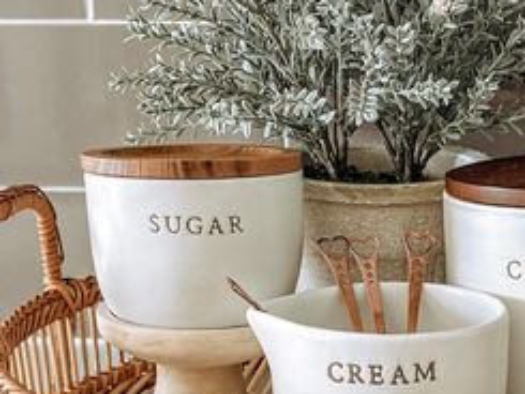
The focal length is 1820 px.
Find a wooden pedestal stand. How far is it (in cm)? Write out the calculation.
Location: (181, 367)
Edges: (103, 339), (243, 371)
Apparent size = √((243 − 103)² + (371 − 339)²) = 144 px
True size ≈ 7.5 cm
Distance from the camera = focal length × true size / apparent size = 1820 × 7.5 / 144 = 94.8 cm
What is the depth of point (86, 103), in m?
1.21
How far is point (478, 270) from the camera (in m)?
0.91
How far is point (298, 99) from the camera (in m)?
0.96
